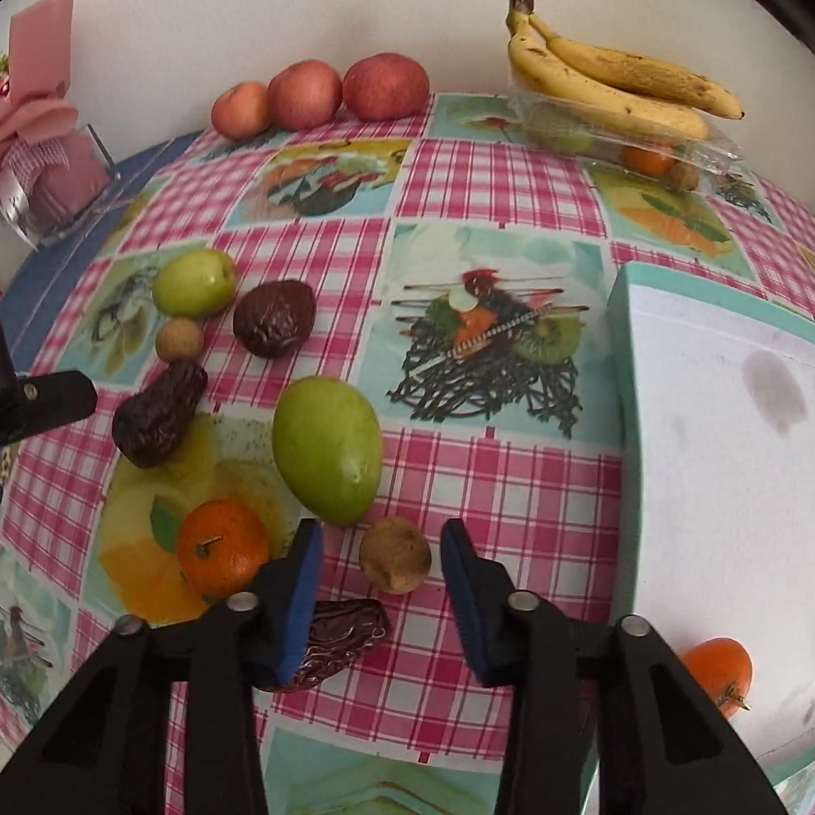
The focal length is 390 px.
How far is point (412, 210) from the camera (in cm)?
19.9
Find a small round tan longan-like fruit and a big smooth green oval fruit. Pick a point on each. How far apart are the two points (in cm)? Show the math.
Small round tan longan-like fruit: pixel (394, 554), depth ≈ 11.8 cm
Big smooth green oval fruit: pixel (325, 447), depth ≈ 12.3 cm
Offset across the image ≈ 4.0 cm
Depth offset = 12.3 − 11.8 = 0.5 cm
Straight-line distance = √(offset across the image² + depth offset²) = √(4.0² + 0.5²) = 4.0 cm
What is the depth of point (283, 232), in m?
0.214
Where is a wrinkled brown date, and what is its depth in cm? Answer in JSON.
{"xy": [341, 640], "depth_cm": 11.0}
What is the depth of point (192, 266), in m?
0.169
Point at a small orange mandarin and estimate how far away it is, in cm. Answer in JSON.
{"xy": [220, 545], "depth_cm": 12.1}
